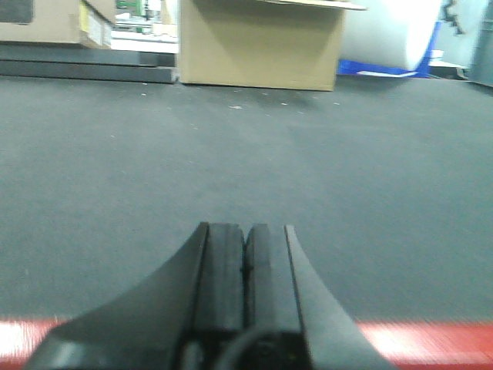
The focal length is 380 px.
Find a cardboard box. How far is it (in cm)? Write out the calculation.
Location: (281, 44)
Endpoints: (180, 39), (339, 45)
Size in the image = sqrt((339 - 180)**2 + (45 - 39)**2) = 159 px
Actual size ~ 44.6 cm
Distance = focal length * actual size / size in the image = 380 * 44.6 / 159 = 106.6 cm
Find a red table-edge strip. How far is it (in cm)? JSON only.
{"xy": [428, 341], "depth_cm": 24.8}
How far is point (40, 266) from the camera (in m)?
0.311
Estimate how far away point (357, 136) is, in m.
0.724
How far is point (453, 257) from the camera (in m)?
0.373
